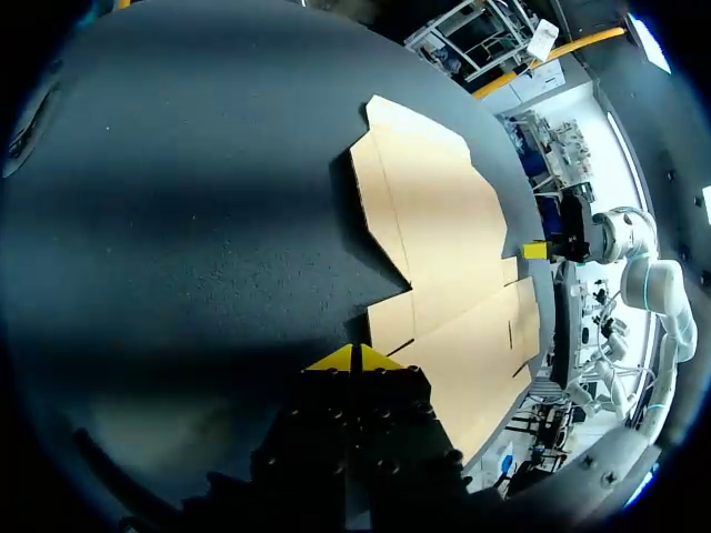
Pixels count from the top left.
From where the picture was taken, the surface at x=159, y=261 is about 3.3 in away.
Between the surface at x=190, y=204 and the surface at x=388, y=172, the object deeper in the scene is the surface at x=388, y=172.
From where the picture was taken, the surface at x=391, y=62 is about 9.7 in away.
Of the surface at x=164, y=279 and the surface at x=293, y=222, the lower depth value goes to the surface at x=164, y=279.
The estimated depth of the surface at x=224, y=271 from the camera is 4.0 in.
